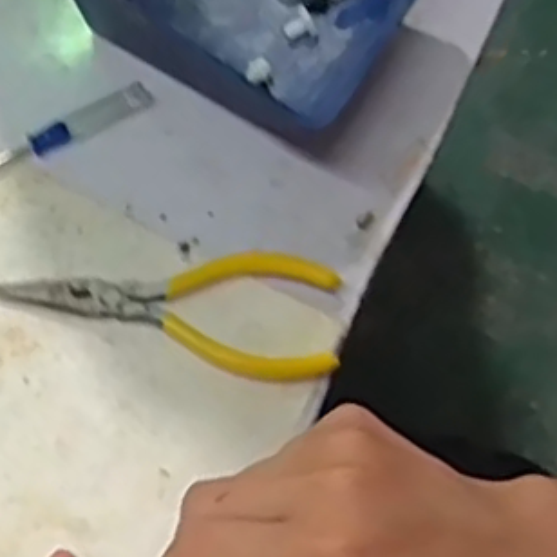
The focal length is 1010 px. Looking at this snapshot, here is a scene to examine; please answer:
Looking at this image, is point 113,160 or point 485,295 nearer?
point 113,160

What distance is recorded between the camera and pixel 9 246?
0.391 meters

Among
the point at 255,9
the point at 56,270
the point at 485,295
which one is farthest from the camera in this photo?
the point at 485,295

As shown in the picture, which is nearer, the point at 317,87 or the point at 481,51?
the point at 317,87

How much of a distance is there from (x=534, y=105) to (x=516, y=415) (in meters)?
0.375

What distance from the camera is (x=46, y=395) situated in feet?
1.224

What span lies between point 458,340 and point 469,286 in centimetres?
6.4

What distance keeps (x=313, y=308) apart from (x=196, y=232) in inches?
2.19

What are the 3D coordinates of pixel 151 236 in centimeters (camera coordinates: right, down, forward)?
(-5.1, -1.7, 40.2)

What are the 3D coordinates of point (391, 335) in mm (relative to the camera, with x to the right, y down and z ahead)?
(116, 57, 1100)

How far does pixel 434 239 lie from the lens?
3.785 ft

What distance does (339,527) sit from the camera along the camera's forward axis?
0.912 feet

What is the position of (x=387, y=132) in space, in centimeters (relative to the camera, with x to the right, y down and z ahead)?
(4.6, -6.3, 43.6)

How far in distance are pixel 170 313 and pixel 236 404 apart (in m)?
0.042

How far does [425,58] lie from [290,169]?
8.6 cm

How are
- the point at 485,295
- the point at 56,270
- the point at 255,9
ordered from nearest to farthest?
the point at 56,270 < the point at 255,9 < the point at 485,295

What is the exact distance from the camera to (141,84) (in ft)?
1.380

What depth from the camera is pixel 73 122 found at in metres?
0.413

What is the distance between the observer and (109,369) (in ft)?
1.244

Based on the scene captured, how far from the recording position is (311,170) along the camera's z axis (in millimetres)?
423

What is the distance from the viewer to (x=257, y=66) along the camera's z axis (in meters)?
0.429

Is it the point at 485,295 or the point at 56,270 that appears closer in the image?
the point at 56,270

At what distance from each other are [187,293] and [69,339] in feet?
0.159
